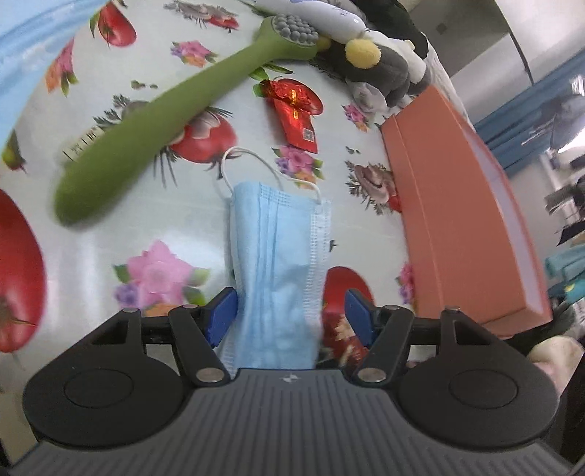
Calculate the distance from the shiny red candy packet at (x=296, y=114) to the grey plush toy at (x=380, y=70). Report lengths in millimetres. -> ~201 millimetres
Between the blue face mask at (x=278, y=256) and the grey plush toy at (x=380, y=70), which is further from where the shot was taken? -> It's the grey plush toy.
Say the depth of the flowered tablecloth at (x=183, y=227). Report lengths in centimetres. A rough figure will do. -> 17 centimetres, roughly.
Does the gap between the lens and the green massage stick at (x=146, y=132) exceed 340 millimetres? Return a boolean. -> false
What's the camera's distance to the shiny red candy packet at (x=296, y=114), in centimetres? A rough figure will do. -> Looks like 28 centimetres.
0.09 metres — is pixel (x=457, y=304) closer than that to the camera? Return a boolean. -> false
